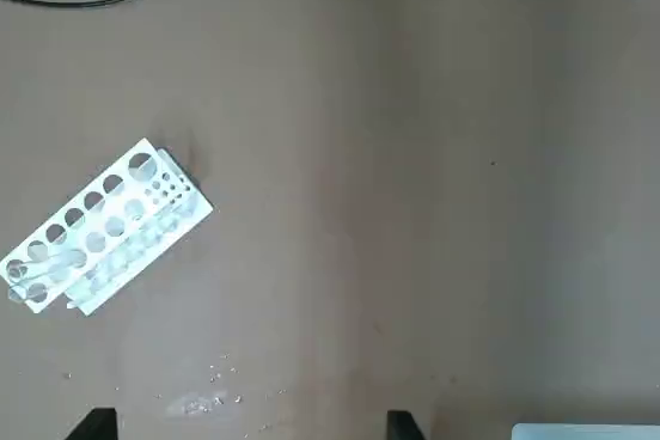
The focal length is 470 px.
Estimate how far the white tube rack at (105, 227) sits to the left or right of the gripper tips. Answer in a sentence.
The arm's lateral step to align the jaws with the white tube rack at (105, 227) is 18.7 cm left.
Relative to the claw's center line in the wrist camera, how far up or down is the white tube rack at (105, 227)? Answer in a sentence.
The vertical component of the white tube rack at (105, 227)'s offset from the gripper axis, in the wrist image, is 4.9 cm up.
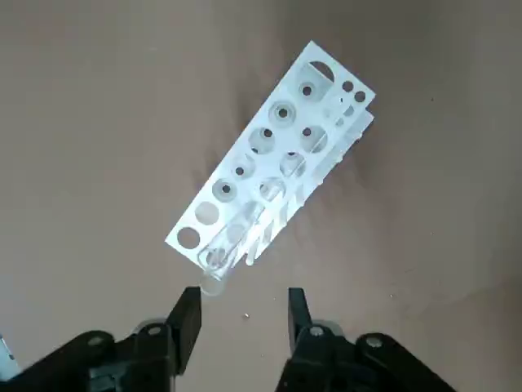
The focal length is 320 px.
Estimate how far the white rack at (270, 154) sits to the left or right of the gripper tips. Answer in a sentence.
The arm's lateral step to align the jaws with the white rack at (270, 154) is 1.3 cm right.
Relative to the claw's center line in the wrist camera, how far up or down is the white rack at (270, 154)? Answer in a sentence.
The vertical component of the white rack at (270, 154)'s offset from the gripper axis, in the wrist image, is 7.5 cm up.
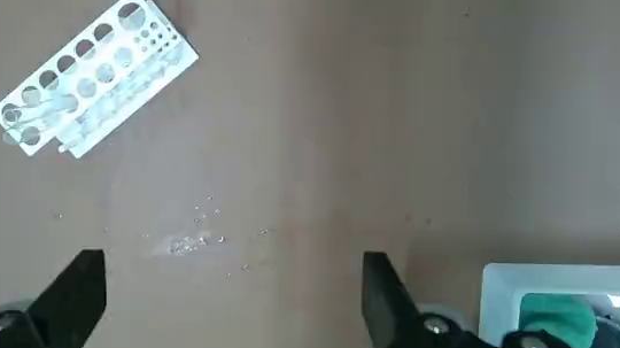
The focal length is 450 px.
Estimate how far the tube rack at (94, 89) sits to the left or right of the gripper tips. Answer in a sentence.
The arm's lateral step to align the jaws with the tube rack at (94, 89) is 18.8 cm left.
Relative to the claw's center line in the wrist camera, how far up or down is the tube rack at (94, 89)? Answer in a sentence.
The vertical component of the tube rack at (94, 89)'s offset from the gripper axis, in the wrist image, is 3.4 cm up.
